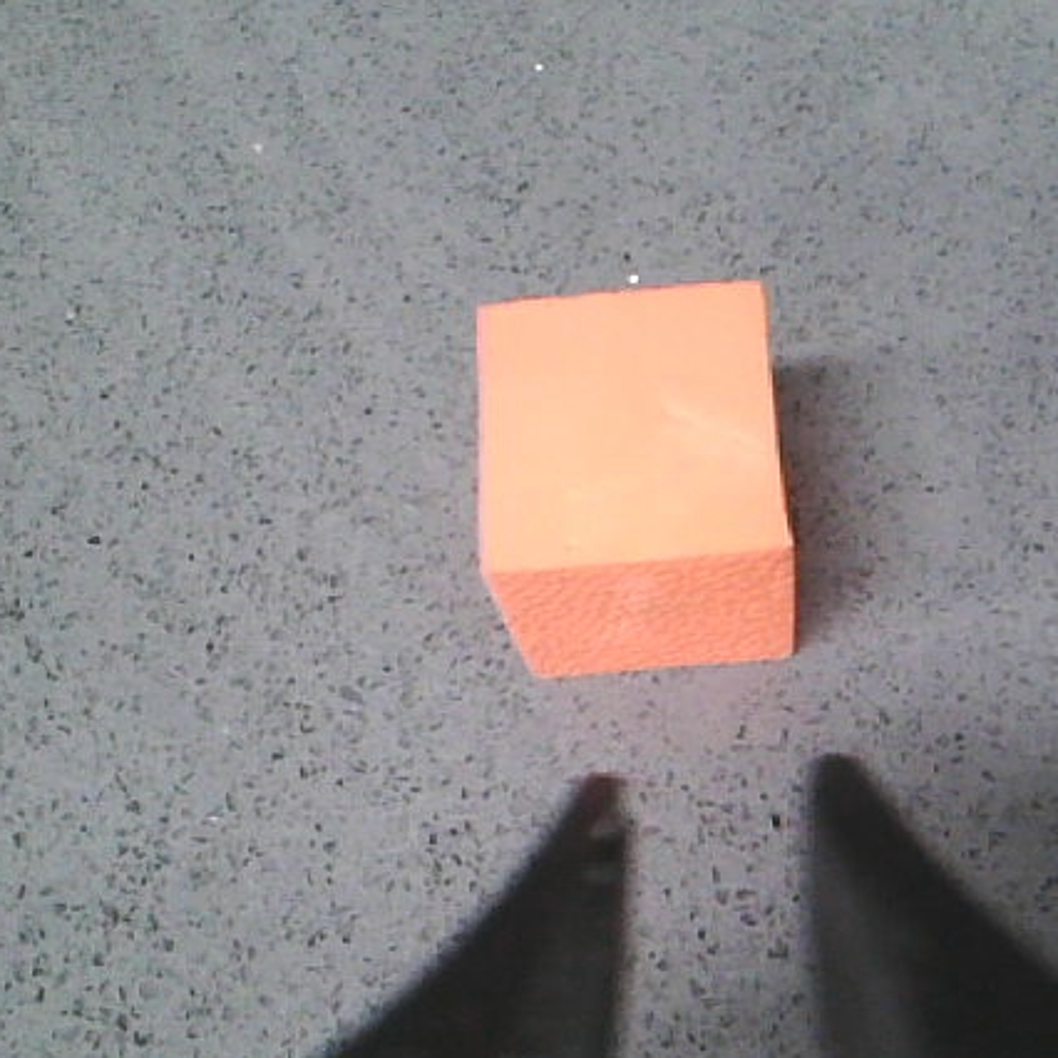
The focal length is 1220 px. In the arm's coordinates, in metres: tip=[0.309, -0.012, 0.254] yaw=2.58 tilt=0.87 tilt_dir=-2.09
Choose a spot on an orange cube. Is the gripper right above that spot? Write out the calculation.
Orange cube: at (634, 540)
Going straight down, the gripper lands at: (781, 1048)
Error right in the picture: about -0.022 m
Error up in the picture: about 0.080 m
Picture right, in the arm's axes = (cos(yaw), sin(yaw)) = (cos(2.58), sin(2.58)) = (-0.846, 0.533)
Picture up, in the arm's axes = (-sin(yaw), cos(yaw)) = (-0.533, -0.846)
Move = error right * picture right + error up * picture up = -0.022 * (-0.846, 0.533) + 0.080 * (-0.533, -0.846) = (-0.024, -0.079) m
Goal = tip + move = (0.309, -0.012) + (-0.024, -0.079) = (0.285, -0.091) m
Length of the move = sqrt((-0.024)^2 + (-0.079)^2) = 0.083 m
Lined up (within 0.02 m)? 0.083 >= 0.02, so no
